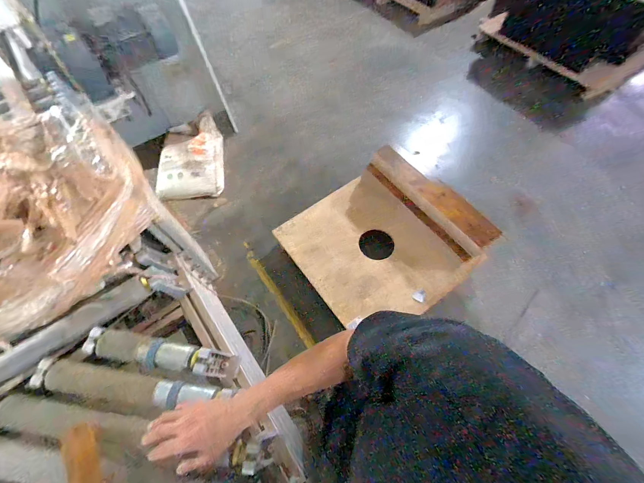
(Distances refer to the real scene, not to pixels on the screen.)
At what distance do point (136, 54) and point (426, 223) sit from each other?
1646mm

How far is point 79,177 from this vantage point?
450mm

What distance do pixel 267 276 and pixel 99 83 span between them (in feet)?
3.842

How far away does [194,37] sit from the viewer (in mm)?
1608

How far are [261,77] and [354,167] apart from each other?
1023 mm

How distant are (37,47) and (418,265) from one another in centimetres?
189.6

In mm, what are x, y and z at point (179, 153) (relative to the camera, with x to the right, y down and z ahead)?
(-933, -575, 1827)

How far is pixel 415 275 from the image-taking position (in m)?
1.520

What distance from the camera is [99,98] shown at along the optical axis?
1261 millimetres

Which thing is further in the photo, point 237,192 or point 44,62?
point 237,192

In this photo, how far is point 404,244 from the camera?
4.991ft

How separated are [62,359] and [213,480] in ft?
1.263

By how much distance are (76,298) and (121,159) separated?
0.877ft

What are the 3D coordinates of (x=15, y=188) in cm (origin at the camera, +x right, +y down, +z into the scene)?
(-43.8, -7.6, 39.9)

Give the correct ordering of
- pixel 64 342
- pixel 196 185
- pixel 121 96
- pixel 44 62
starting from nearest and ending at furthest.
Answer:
pixel 64 342 → pixel 44 62 → pixel 121 96 → pixel 196 185

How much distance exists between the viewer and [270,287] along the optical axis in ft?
5.017

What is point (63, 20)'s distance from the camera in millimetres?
1102

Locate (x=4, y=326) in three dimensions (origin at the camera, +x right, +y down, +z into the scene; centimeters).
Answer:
(-46.3, 12.3, 40.8)

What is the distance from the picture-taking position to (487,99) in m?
1.621

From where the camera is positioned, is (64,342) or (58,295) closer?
(58,295)

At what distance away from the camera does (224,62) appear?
2.021 metres

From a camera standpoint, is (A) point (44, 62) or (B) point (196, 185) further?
(B) point (196, 185)

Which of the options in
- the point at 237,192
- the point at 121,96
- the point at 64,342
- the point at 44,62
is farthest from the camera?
the point at 237,192
